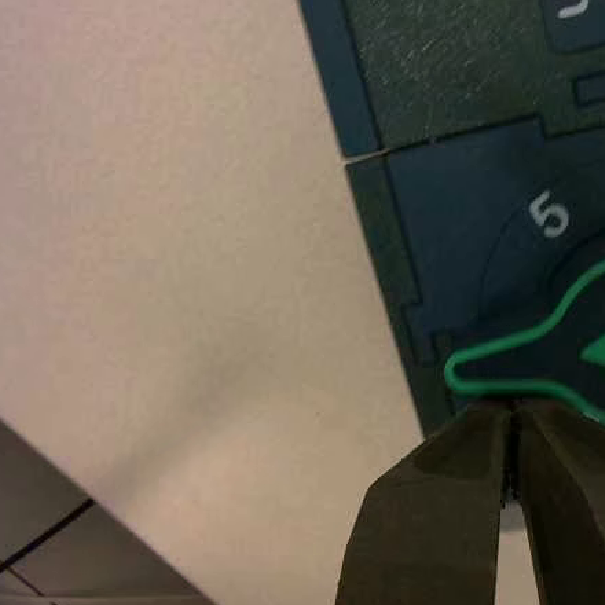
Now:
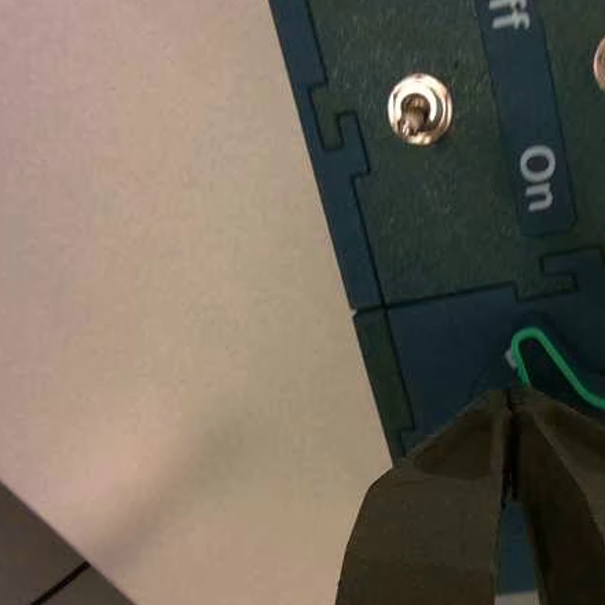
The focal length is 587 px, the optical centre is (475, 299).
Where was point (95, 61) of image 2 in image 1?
out of view
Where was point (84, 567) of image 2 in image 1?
[90, 503]
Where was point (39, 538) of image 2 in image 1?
[42, 473]
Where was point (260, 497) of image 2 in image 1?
[259, 416]
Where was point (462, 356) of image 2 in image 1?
[478, 212]
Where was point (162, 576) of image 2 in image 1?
[161, 503]
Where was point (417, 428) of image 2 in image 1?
[424, 303]
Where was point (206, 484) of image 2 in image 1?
[201, 404]
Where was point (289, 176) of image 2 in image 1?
[275, 46]
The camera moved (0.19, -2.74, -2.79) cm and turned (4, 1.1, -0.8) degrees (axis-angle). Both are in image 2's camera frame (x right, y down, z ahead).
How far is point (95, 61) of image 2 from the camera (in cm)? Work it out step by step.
Match in image 1: out of view, so can't triangulate
Estimated depth ≈ 24.3 cm
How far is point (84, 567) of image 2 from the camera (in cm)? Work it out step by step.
Match in image 1: (90, 503)
Lens distortion: small
With the camera's turn undone = (90, 503) rotated by (-4, -1.1, 0.8) degrees = (60, 547)
Parallax in x = 60 − 84 = -24 px
Pixels from centre = 60 − 475 = -415 px
Depth = (focal length × move right − pixels from centre × move ahead) ÷ parallax = (587 × 0.19 − (-415) × (-2.79)) ÷ (-24) = (111.53 − 1157.85) ÷ (-24) = -1046.32 ÷ (-24) = 43.6 cm
